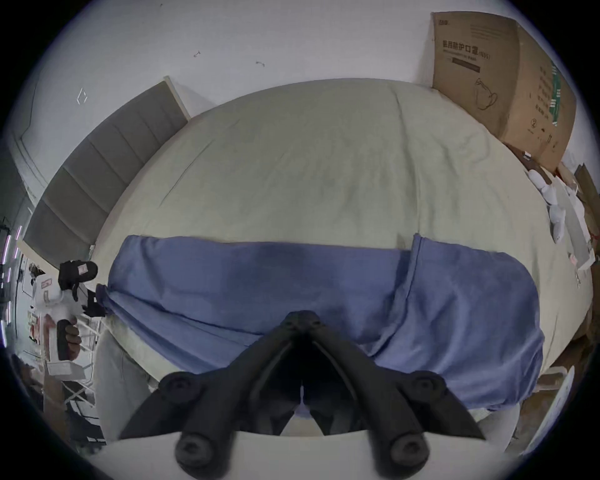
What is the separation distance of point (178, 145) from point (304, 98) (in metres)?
0.509

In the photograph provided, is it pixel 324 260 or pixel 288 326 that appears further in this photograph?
pixel 324 260

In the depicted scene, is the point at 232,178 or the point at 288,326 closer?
the point at 288,326

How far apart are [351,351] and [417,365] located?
0.100 m

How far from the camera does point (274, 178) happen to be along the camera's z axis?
0.864 feet

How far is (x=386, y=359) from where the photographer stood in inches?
4.32

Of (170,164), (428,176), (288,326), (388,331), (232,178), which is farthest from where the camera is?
(170,164)

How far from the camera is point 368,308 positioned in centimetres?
14.0

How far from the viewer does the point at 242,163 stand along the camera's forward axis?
30.9 cm

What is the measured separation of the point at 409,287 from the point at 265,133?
1.354ft

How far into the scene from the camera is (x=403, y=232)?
0.177 meters

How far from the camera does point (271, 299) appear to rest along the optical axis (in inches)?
6.62

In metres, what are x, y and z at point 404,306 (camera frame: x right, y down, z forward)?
(0.089, 0.056, 0.127)

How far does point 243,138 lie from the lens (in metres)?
0.375

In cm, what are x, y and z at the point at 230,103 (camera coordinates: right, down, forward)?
(-37.4, -73.8, 72.1)

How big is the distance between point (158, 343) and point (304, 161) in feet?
1.116

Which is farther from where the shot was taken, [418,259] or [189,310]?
[189,310]

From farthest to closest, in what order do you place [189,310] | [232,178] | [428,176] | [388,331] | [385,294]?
[232,178], [428,176], [189,310], [385,294], [388,331]

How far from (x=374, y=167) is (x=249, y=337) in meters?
0.272

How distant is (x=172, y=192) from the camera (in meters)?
0.333

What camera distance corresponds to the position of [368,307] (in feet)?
0.462

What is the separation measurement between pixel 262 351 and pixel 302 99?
654 millimetres

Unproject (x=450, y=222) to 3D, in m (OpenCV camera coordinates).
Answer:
(0.187, -0.022, 0.168)
